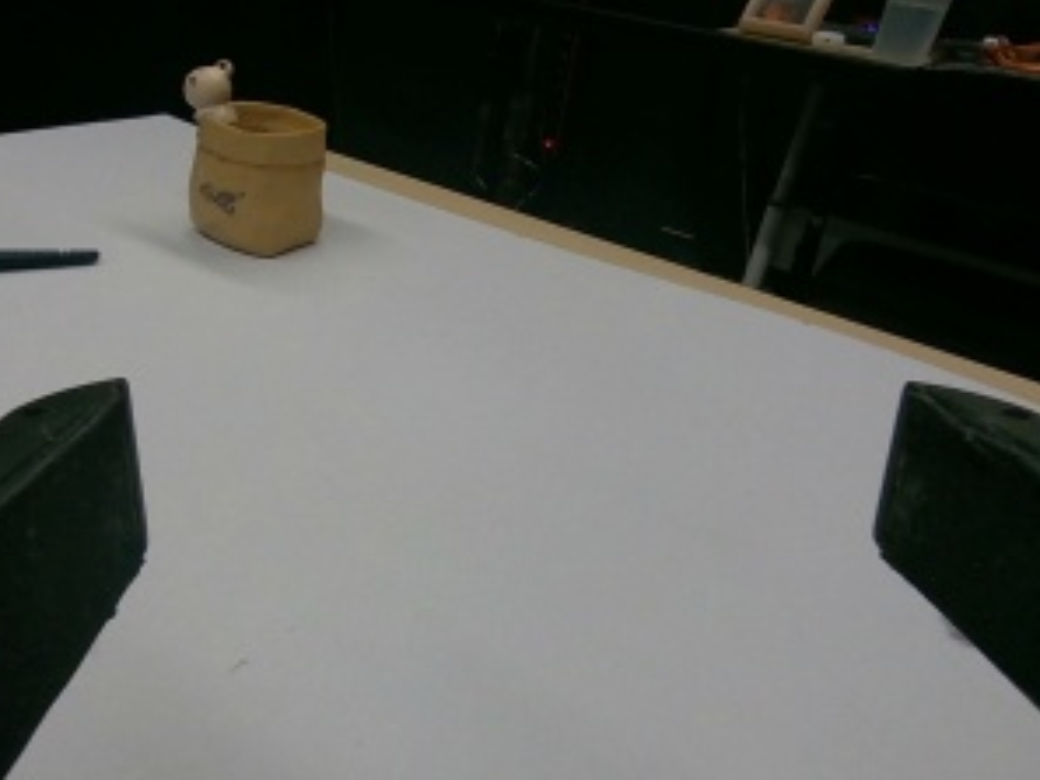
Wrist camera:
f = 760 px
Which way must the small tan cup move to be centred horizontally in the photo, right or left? Right.
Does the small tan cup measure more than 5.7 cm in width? Yes.
